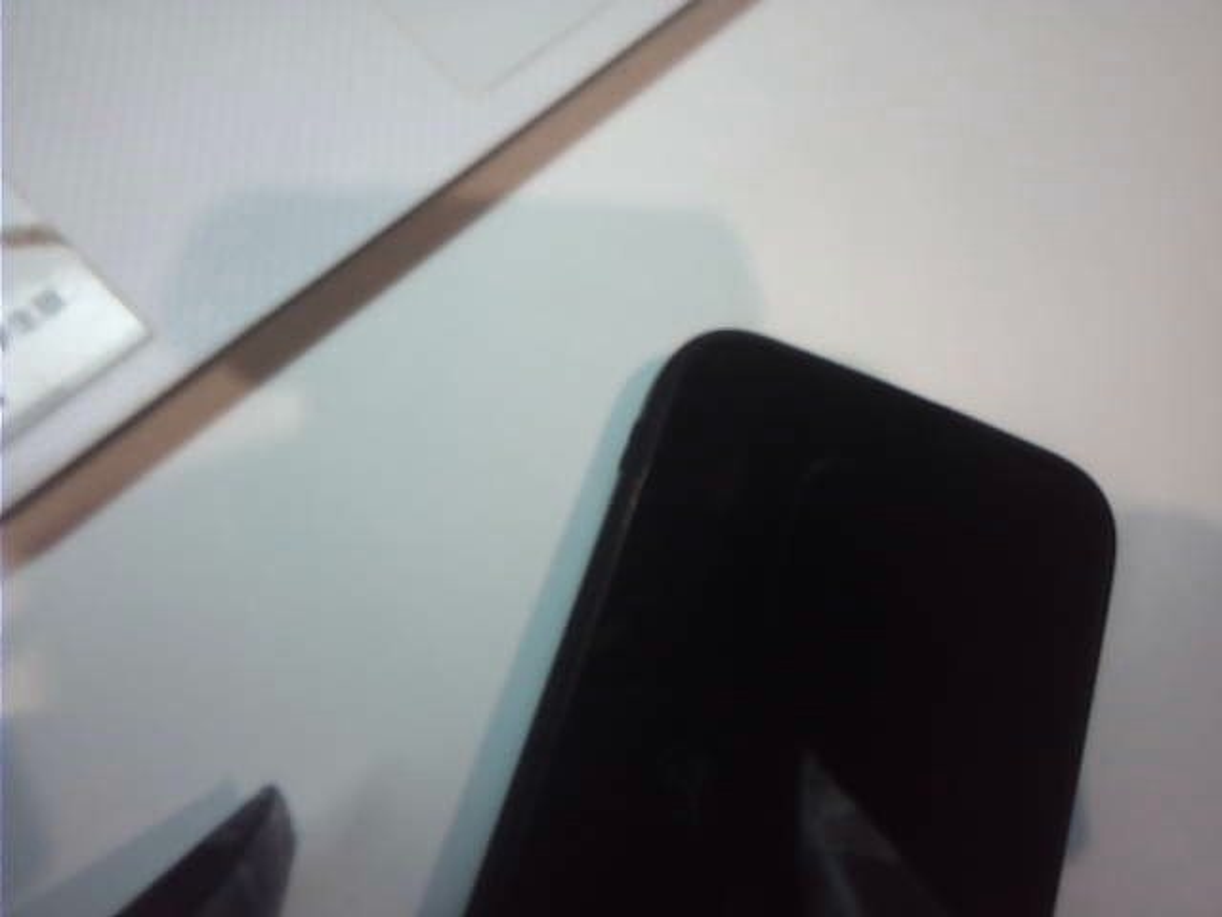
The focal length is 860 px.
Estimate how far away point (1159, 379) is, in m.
0.157
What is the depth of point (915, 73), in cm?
15.6
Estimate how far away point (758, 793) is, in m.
0.121
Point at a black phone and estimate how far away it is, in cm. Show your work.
Position in the image: (846, 583)
Endpoints: (573, 611), (1073, 785)
Apparent span = √((1073 - 573)² + (785 - 611)²) = 529 px
True span ≈ 8.1 cm
Distance from the camera = focal length × true span / apparent span = 860 × 8.1 / 529 = 13.2 cm
